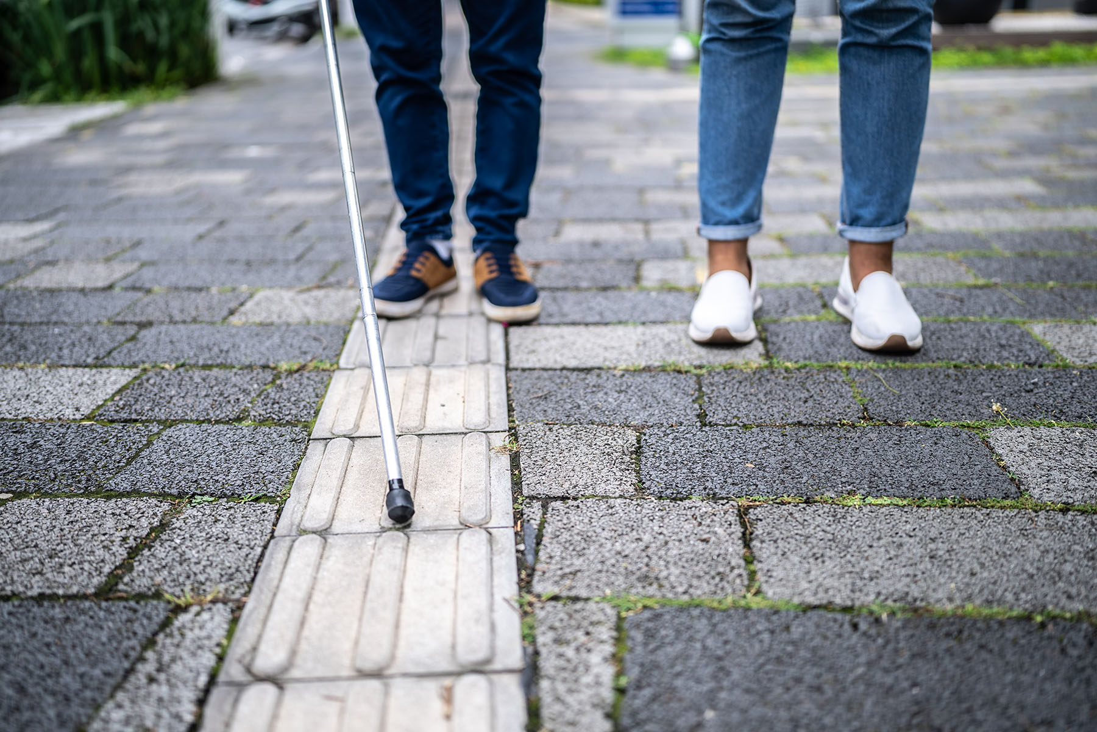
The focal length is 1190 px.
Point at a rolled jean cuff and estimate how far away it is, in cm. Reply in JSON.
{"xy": [872, 233], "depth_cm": 186.3}
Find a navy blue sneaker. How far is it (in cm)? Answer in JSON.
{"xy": [414, 281], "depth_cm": 199.5}
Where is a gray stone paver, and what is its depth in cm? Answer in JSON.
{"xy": [821, 463], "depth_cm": 151.8}
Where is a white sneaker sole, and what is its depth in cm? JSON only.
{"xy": [873, 343], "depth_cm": 180.6}
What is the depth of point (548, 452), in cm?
155.6
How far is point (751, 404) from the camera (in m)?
1.667
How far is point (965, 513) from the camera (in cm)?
141.5
